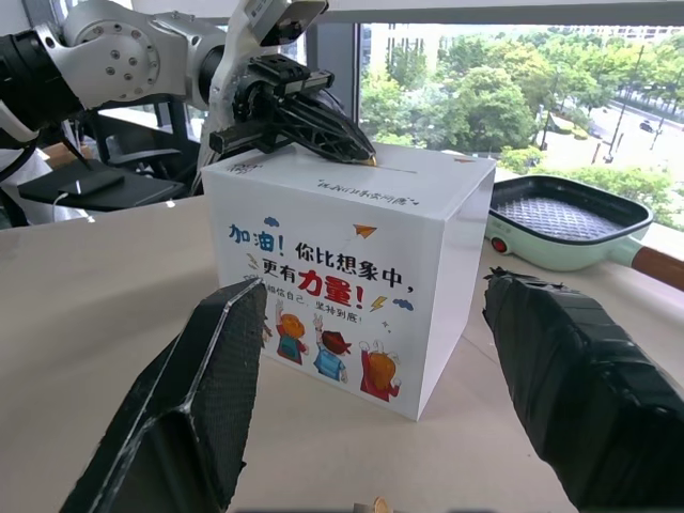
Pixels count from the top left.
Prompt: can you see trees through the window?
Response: Yes, there are green trees outside.

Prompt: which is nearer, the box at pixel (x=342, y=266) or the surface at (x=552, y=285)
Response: The surface at (x=552, y=285) is nearer.

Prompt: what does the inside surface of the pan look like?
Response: It's dark with a raised grid-like pattern.

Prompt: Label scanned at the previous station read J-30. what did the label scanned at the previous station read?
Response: J-30

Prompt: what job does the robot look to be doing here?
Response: handling a white box

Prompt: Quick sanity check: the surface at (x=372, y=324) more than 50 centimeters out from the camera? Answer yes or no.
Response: no

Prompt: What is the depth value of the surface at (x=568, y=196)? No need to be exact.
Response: Somewhere near 55 centimeters.

